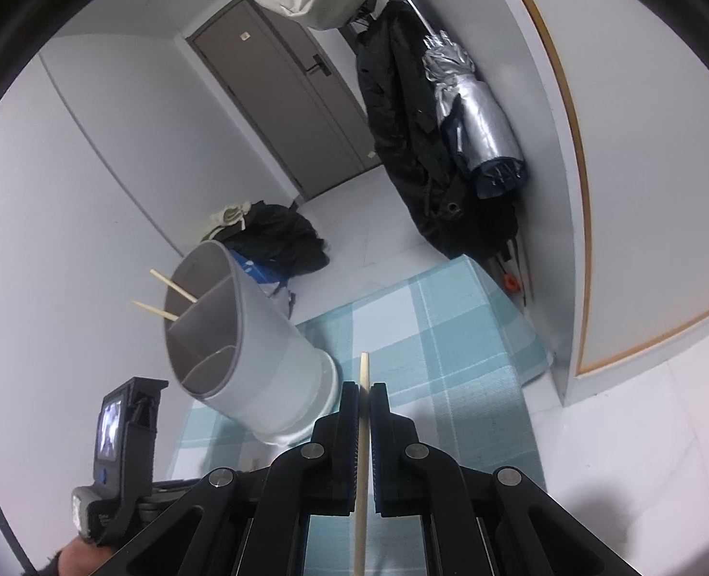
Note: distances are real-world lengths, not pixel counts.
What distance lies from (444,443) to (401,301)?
0.168 meters

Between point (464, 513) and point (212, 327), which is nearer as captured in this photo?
point (464, 513)

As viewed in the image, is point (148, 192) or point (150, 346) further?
point (148, 192)

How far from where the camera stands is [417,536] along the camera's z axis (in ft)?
0.452

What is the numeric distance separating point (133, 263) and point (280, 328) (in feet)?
3.912

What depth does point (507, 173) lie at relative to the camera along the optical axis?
0.298 meters

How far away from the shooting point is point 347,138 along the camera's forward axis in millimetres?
2240

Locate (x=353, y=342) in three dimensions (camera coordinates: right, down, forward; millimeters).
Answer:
(-1, 58, 317)

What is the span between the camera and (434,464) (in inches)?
2.59

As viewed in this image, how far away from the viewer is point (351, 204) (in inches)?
76.30

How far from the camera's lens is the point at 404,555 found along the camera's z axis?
5.15 inches

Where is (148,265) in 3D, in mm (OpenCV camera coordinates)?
(-913, -120, 1088)

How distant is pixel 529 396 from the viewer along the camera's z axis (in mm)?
534

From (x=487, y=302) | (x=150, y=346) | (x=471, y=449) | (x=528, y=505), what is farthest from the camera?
(x=150, y=346)

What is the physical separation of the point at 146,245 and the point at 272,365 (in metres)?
1.281

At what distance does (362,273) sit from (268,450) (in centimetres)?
100.1

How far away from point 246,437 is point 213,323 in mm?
145

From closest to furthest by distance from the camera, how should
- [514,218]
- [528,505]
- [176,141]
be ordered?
[528,505] → [514,218] → [176,141]

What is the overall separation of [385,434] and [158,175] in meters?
1.720

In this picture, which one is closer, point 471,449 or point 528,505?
point 528,505

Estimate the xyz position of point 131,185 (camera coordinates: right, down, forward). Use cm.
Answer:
(-108.2, -52.7, 108.0)

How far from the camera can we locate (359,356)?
295 mm

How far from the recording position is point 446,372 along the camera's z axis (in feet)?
0.740
